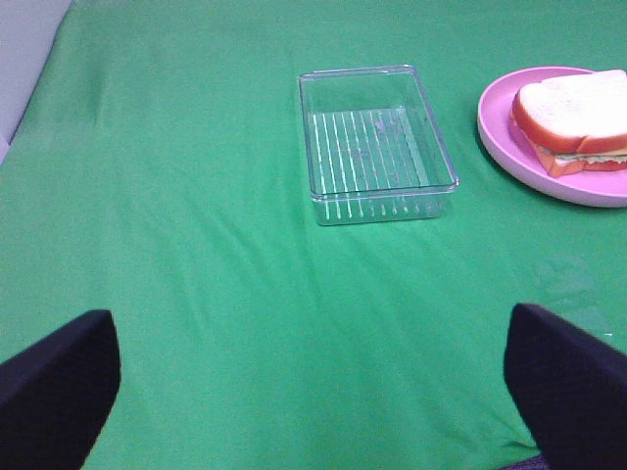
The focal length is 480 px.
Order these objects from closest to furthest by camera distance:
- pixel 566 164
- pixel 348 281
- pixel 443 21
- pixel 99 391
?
pixel 99 391, pixel 348 281, pixel 566 164, pixel 443 21

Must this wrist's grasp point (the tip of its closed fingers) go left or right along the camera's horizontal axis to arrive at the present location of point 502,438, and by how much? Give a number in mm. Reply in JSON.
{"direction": "right", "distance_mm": 132}

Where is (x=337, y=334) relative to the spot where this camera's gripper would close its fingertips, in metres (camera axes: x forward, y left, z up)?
(0.267, -0.021, -0.065)

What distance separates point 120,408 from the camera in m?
0.354

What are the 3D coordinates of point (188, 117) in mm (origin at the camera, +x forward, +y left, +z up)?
(571, 145, 114)

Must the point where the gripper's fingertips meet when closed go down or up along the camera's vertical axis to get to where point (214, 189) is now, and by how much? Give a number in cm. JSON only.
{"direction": "up", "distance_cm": 5.6}

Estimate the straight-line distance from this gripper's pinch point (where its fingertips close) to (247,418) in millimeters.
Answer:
258

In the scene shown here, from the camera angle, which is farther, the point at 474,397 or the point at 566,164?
the point at 566,164

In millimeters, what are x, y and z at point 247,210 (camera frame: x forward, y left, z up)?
(476, 63, 4)

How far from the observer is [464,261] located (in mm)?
432

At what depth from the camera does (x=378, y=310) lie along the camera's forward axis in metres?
0.401

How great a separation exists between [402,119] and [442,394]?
1.040 feet

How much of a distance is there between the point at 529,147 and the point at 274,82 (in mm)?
310

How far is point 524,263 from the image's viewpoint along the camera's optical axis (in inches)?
16.94

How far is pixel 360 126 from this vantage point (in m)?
0.556

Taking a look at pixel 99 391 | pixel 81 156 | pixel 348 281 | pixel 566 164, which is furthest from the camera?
pixel 81 156

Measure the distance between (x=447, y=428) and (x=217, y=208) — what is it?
27.9 centimetres

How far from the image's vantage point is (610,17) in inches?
27.65

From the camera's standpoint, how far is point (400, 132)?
54.7 cm

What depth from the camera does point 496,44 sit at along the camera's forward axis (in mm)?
660

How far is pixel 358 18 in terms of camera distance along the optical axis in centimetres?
71.3

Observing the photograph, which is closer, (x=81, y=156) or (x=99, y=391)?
(x=99, y=391)

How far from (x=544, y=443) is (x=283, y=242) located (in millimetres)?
353

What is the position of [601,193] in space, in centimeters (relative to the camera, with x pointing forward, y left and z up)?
(44.4, -26.3, 1.8)

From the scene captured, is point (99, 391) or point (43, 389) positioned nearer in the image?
point (43, 389)

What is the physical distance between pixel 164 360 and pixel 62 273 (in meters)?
0.134

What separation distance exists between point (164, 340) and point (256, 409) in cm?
9.5
